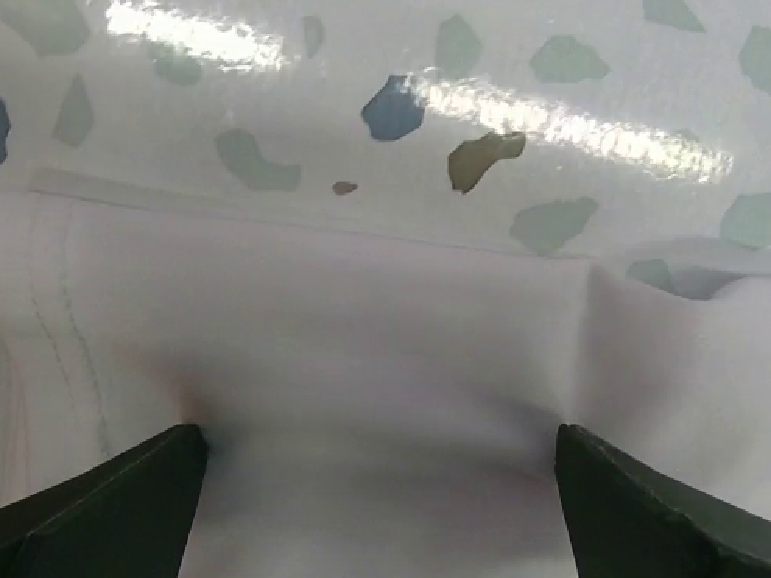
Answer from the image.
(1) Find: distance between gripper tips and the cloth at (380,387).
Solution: The gap from the gripper tips to the cloth at (380,387) is around 0.013 meters.
